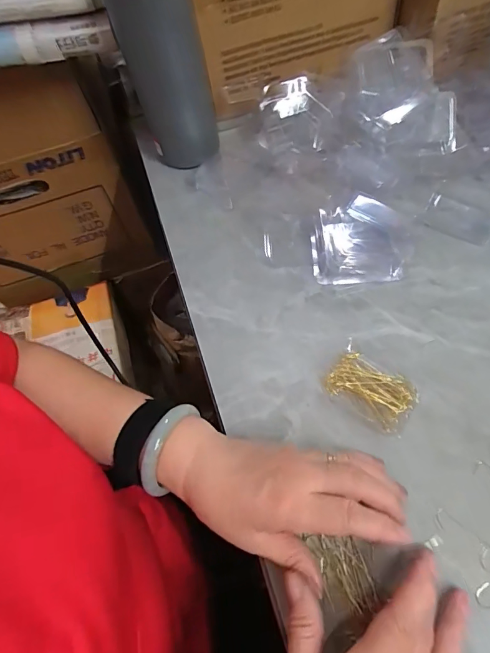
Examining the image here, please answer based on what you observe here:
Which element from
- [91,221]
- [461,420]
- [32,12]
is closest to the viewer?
[461,420]

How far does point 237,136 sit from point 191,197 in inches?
5.08

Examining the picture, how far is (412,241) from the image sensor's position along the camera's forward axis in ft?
1.33

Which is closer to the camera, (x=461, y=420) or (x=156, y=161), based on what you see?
(x=461, y=420)

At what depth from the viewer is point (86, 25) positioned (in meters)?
0.40

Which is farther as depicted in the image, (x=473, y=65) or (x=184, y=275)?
(x=473, y=65)

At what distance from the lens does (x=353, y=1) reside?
18.30 inches

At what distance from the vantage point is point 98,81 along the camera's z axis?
0.59 metres

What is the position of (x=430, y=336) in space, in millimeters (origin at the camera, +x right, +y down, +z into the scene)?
(175, 8, 361)

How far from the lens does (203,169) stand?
494mm

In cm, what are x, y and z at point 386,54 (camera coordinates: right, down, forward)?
(17.6, -34.0, 45.2)

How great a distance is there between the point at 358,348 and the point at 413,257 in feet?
0.40

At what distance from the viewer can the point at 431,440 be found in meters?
0.32

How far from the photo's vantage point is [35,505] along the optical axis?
230 millimetres

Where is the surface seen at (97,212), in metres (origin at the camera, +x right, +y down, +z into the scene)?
(-0.257, -0.207, 0.709)

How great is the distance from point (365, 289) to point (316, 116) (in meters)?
0.25

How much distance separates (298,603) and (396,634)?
2.35 inches

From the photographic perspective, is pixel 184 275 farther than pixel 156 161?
No

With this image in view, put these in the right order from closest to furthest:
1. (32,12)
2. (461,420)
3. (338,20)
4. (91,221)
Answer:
(461,420)
(32,12)
(338,20)
(91,221)

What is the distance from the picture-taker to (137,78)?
0.44m

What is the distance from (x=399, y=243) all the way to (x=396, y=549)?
0.909ft

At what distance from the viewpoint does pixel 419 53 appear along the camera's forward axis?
448mm
